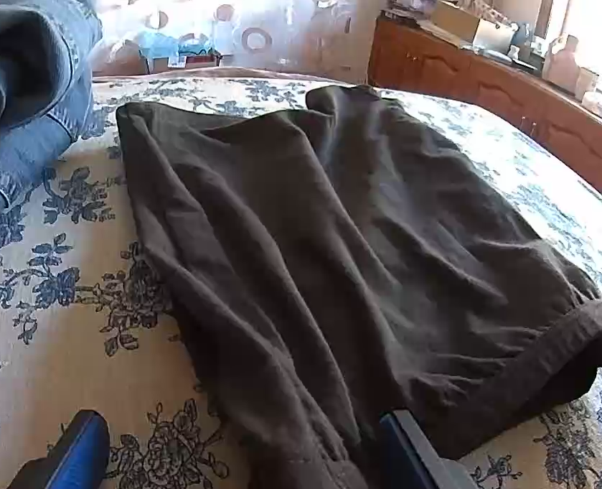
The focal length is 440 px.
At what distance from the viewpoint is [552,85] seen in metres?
1.54

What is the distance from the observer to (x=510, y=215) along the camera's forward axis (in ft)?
0.73

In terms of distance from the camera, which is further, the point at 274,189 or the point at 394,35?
the point at 394,35

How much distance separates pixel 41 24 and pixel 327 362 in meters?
0.15

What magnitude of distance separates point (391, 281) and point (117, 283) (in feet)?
0.35

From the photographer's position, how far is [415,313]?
6.33 inches

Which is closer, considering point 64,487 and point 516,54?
point 64,487

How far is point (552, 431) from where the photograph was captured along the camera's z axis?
0.466 feet

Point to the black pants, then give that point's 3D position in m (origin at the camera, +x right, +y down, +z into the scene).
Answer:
(346,270), at (0.017, 0.009, 0.162)

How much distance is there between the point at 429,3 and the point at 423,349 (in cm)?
223.6

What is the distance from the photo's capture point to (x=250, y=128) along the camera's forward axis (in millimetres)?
256

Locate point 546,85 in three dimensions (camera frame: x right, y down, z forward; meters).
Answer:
(0.966, -0.643, 1.471)

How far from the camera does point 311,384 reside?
0.13 metres

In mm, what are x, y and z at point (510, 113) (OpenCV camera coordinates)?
(820, -528, 1547)

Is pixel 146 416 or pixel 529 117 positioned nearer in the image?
pixel 146 416

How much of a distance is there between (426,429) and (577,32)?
2.19m

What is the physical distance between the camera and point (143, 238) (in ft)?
0.56

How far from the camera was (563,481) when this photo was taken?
12.4 cm
